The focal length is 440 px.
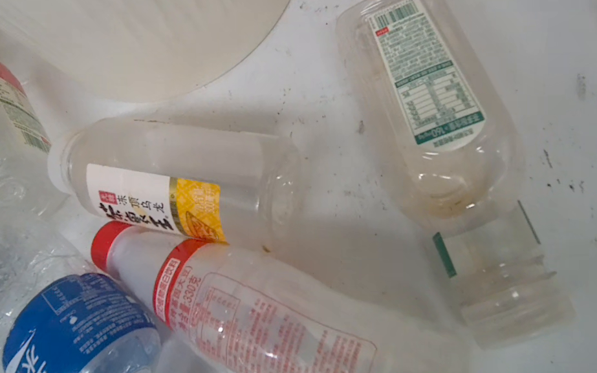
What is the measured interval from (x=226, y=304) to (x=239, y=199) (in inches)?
1.80

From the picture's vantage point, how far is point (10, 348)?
0.206 m

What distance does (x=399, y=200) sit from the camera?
0.245 metres

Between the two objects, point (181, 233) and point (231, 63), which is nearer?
point (181, 233)

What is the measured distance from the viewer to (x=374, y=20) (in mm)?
214

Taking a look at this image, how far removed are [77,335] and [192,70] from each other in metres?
0.162

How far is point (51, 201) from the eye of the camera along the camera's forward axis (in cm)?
27.5

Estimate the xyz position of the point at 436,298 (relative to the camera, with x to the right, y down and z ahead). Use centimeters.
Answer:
(6.8, 5.2, 22.6)

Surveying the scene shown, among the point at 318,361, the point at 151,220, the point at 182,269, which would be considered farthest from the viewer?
the point at 151,220

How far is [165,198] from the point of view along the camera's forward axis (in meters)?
0.221

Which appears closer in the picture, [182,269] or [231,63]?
[182,269]

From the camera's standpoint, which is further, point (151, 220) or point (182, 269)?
point (151, 220)

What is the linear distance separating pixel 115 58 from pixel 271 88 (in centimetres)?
9.9

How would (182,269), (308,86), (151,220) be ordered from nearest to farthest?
(182,269) < (151,220) < (308,86)

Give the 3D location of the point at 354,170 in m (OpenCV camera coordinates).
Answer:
(0.032, -0.009, 0.256)

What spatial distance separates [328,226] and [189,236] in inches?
3.05

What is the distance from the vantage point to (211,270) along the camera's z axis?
0.675 ft

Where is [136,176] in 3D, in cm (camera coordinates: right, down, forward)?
(-8.5, -0.5, 22.4)

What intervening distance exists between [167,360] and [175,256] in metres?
0.066

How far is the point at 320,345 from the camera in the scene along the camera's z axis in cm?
17.5

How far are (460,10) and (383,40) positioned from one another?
0.310 ft

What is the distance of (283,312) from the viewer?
185 mm

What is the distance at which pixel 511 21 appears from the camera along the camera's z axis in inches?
10.30
